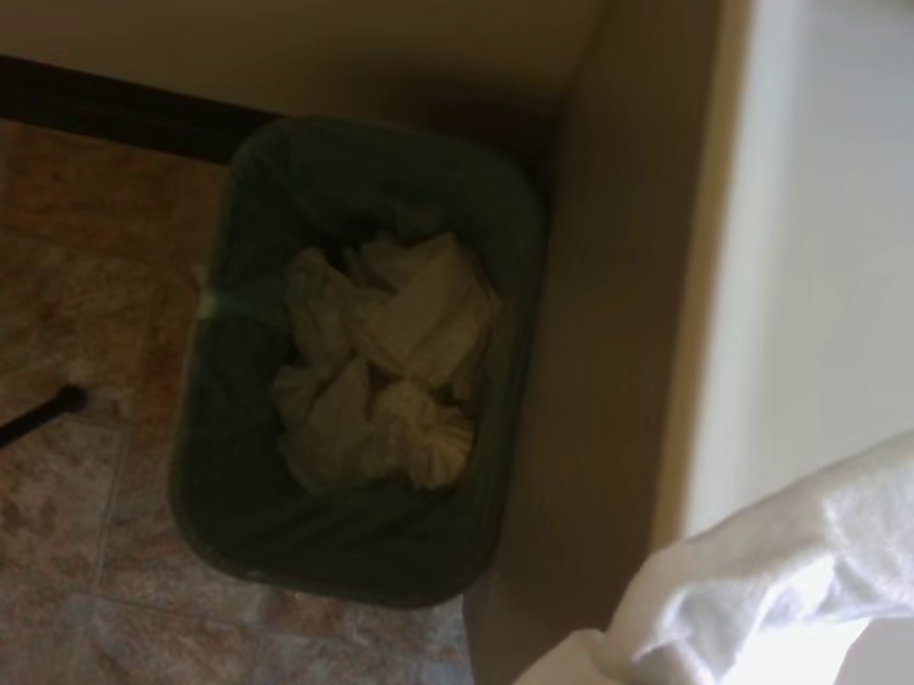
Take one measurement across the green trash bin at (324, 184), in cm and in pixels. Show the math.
Real span ~ 37.7 cm
Edges: (321, 592), (394, 125)
Apparent span = sqrt((394 - 321)**2 + (592 - 125)**2) = 473 px
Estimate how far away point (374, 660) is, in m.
1.067
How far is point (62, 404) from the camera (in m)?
1.014
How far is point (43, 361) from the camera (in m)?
1.067
